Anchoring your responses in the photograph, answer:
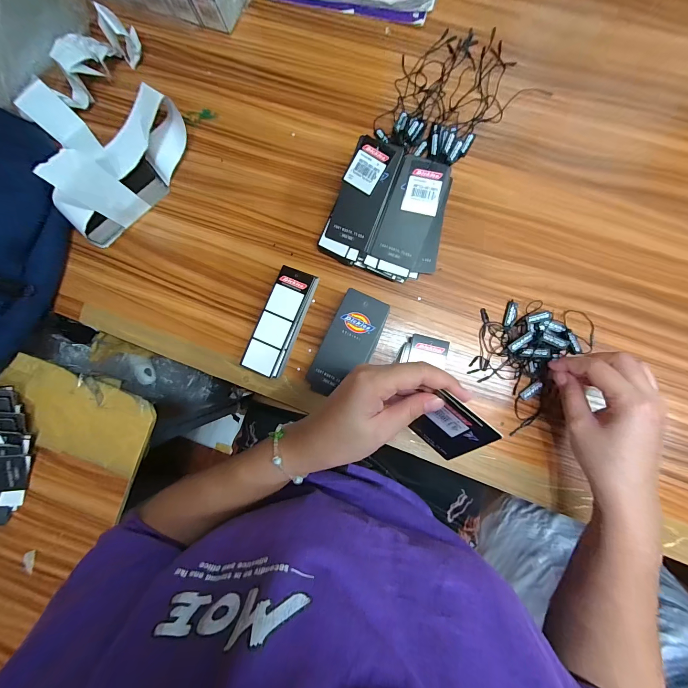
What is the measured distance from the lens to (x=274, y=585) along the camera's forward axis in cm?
18.3

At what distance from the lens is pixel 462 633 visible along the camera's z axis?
0.197 metres

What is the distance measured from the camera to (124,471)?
1.170 feet

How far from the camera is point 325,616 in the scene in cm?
17.9

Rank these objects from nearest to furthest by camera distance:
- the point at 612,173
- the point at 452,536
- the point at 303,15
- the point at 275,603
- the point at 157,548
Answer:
the point at 275,603, the point at 157,548, the point at 452,536, the point at 612,173, the point at 303,15

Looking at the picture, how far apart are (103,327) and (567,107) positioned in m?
0.606

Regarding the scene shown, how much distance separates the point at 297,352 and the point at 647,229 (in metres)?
0.407

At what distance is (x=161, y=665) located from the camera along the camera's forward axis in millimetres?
148

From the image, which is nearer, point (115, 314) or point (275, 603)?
point (275, 603)

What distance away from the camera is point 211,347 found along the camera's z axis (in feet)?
1.191

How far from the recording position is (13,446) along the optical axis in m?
0.345

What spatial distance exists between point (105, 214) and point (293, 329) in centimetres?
25.4

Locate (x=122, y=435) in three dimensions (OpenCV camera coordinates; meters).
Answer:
(-0.268, 0.110, 0.365)

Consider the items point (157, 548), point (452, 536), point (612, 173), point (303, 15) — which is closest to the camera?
point (157, 548)

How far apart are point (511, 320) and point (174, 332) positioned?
1.285 feet

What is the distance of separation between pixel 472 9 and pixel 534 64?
103mm

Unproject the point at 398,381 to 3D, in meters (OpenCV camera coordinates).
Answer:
(0.037, 0.026, 0.211)

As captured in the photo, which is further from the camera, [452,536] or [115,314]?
[115,314]

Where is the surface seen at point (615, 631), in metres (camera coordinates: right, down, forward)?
(0.222, 0.235, 0.253)

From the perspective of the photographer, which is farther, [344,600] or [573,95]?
[573,95]

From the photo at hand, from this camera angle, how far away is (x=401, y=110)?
36.6 centimetres

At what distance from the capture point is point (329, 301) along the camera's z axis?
35.9 centimetres

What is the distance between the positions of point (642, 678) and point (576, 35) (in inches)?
24.38
